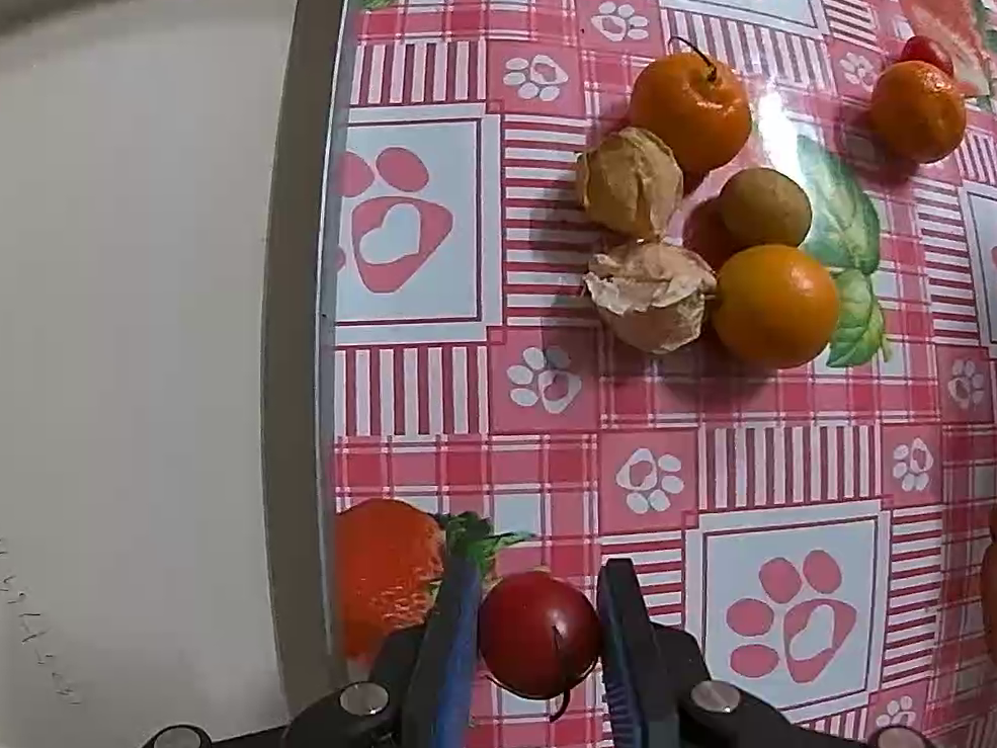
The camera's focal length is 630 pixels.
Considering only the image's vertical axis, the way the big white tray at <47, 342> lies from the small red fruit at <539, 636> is up.
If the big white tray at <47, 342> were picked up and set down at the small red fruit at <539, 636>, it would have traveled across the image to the right.
